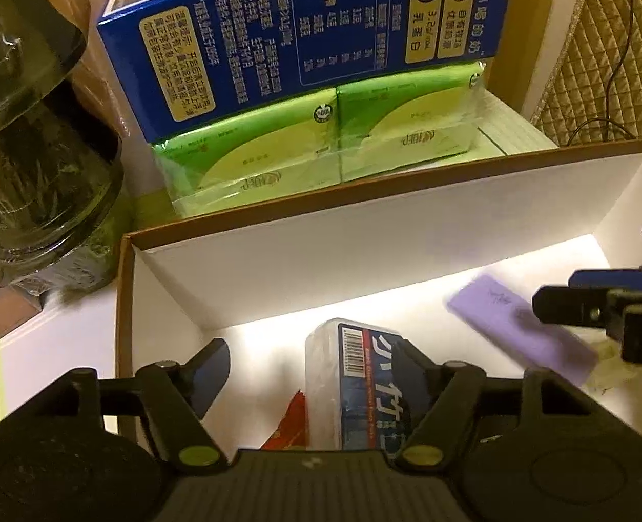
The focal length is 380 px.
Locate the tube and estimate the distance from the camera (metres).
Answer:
(518, 332), 0.211 metres

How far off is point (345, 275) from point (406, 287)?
58mm

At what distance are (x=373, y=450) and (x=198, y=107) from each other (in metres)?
0.217

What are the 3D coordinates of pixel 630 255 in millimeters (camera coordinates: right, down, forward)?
(251, -3, 235)

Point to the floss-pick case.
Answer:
(360, 379)

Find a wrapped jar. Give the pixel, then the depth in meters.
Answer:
(6, 143), 0.153 meters

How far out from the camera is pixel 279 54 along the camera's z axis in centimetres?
20.5

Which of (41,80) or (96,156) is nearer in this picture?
(41,80)

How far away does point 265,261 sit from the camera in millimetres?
199

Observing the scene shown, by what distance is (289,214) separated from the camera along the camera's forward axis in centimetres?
17.2

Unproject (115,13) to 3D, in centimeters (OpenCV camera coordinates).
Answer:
(-10.8, -13.1, 14.9)

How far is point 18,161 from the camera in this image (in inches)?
6.45

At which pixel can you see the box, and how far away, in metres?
(396,214), 0.189 metres

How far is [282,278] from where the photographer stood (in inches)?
8.53

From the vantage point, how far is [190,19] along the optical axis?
16.6 centimetres

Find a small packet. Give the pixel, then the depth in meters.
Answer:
(291, 424), 0.195 meters

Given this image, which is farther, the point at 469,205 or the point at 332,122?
the point at 332,122

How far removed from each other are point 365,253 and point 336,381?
73 mm

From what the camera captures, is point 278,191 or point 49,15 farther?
point 278,191

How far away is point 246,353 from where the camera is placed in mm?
247

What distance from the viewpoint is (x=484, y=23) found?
22.9 cm

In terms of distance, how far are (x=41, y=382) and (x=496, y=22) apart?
0.455 m
